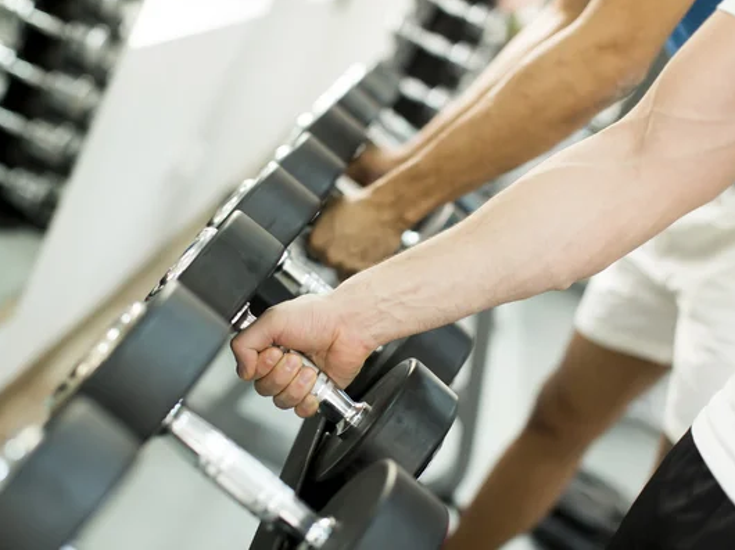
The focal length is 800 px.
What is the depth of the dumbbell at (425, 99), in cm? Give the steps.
Endpoints: (399, 82), (449, 101)
Physical size ≈ 16.3 cm
Size in the image = √((449 - 399)² + (101 - 82)²) = 53 px
Distance from the camera = focal length · physical size / size in the image = 800 · 16.3 / 53 = 246.0 cm
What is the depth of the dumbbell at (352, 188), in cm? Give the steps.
Endpoints: (276, 153), (439, 231)
Physical size ≈ 18.7 cm
Size in the image = √((439 - 276)² + (231 - 153)²) = 181 px
Distance from the camera = focal length · physical size / size in the image = 800 · 18.7 / 181 = 82.7 cm
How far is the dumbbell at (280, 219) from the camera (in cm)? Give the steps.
Endpoints: (237, 190), (449, 384)
Physical size ≈ 28.1 cm
Size in the image = √((449 - 237)² + (384 - 190)²) = 287 px
Distance from the camera = focal length · physical size / size in the image = 800 · 28.1 / 287 = 78.3 cm
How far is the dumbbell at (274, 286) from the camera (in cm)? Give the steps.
Endpoints: (171, 272), (453, 423)
Physical size ≈ 25.1 cm
Size in the image = √((453 - 171)² + (423 - 272)²) = 320 px
Distance from the camera = focal length · physical size / size in the image = 800 · 25.1 / 320 = 62.8 cm
